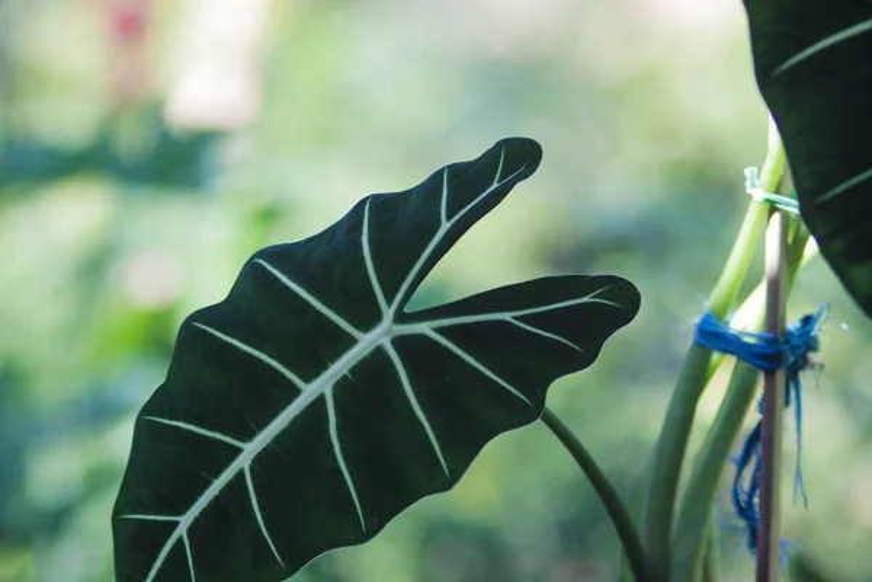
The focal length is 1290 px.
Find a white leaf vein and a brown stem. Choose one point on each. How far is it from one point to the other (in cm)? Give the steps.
White leaf vein: at (340, 456), depth ~ 53.2 cm
Brown stem: at (772, 406), depth ~ 54.7 cm
Offset across the image ~ 18.3 cm
Depth offset = 54.7 - 53.2 = 1.5 cm
Straight-line distance = sqrt(offset across the image**2 + depth offset**2) = sqrt(18.3**2 + 1.5**2) = 18.4 cm
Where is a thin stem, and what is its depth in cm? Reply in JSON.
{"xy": [699, 376], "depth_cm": 57.8}
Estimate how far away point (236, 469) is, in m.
0.537
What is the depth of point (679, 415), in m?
0.580
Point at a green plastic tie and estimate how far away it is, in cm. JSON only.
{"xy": [768, 195], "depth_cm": 54.2}
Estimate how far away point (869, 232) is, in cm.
44.5
